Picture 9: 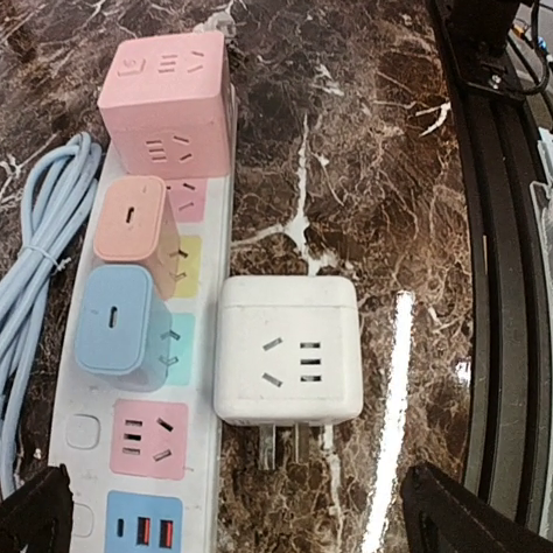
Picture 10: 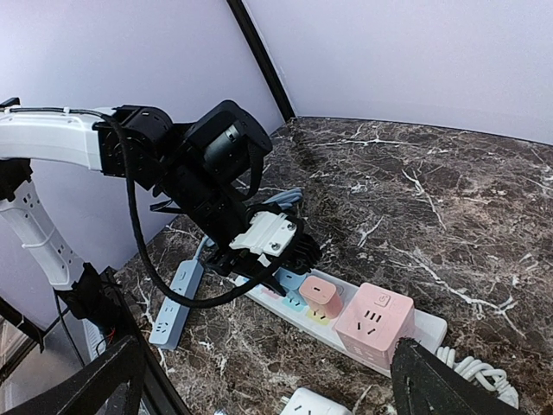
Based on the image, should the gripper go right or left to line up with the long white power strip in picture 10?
right
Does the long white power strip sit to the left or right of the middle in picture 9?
left
